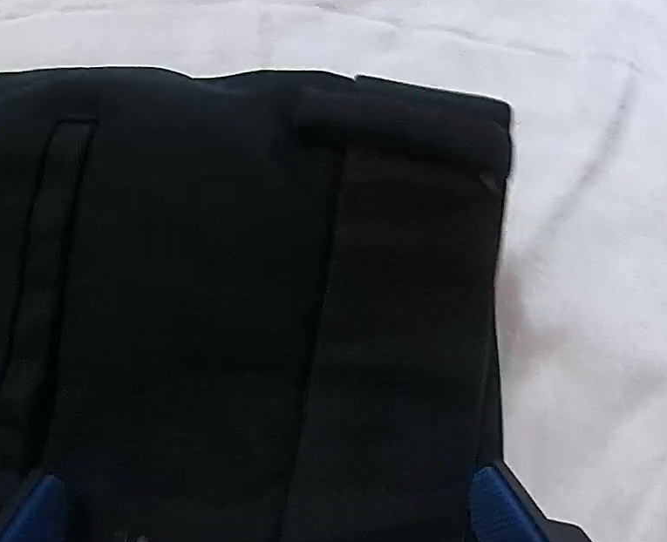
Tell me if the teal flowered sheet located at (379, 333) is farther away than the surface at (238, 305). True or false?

I don't see a teal flowered sheet.

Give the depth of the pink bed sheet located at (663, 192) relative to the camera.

Roughly 21.8cm.

